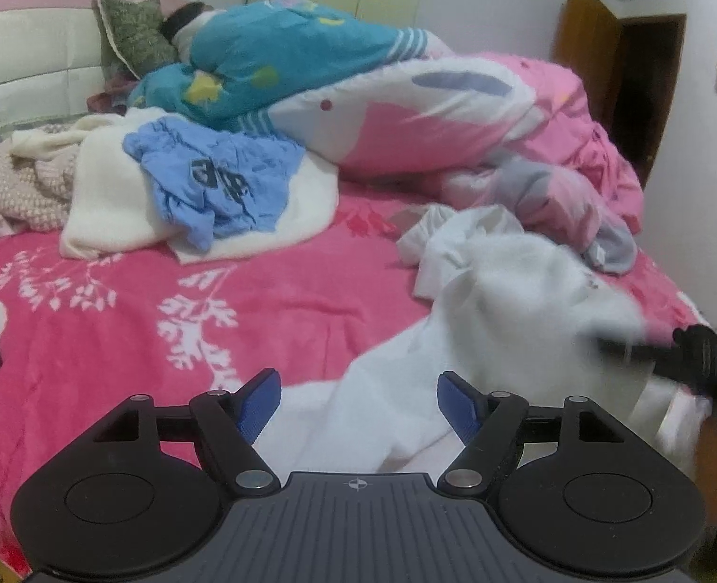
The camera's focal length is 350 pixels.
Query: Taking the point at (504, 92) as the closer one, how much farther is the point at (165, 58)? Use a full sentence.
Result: In this image, the point at (165, 58) is behind the point at (504, 92) by roughly 15.2 cm.
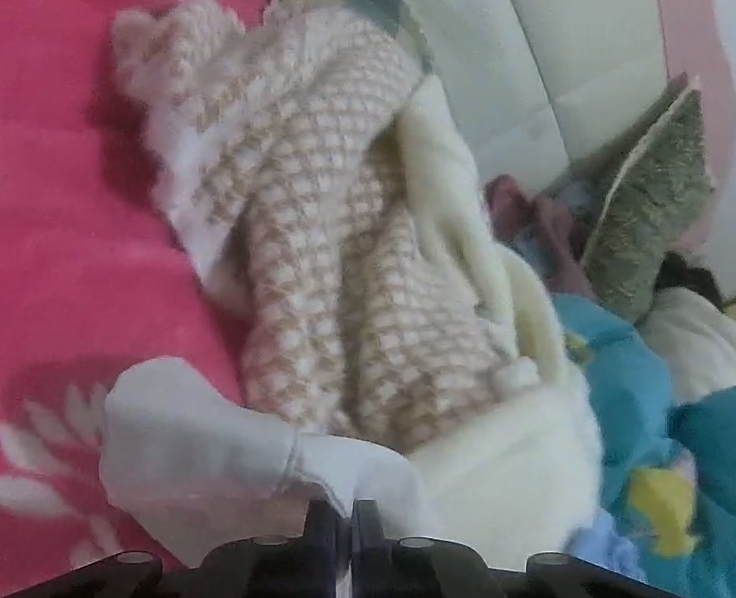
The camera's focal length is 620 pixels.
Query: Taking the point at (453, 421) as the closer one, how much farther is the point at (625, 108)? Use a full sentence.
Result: In this image, the point at (625, 108) is behind the point at (453, 421) by roughly 51.4 cm.
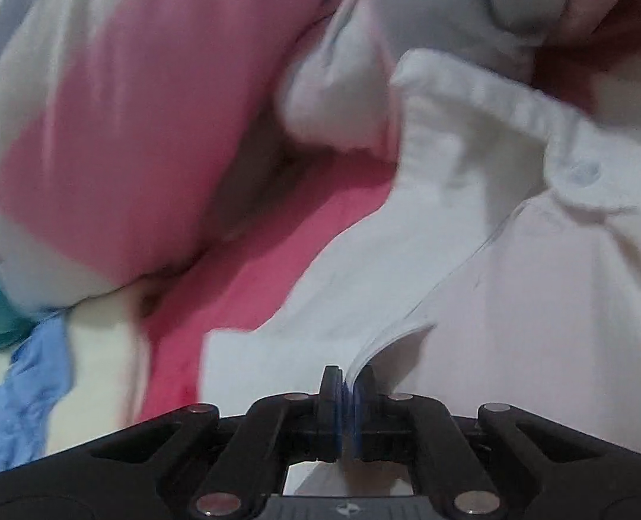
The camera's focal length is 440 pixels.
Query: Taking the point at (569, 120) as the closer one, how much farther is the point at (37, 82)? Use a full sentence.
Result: In this image, the point at (37, 82) is behind the point at (569, 120) by roughly 8.7 cm.
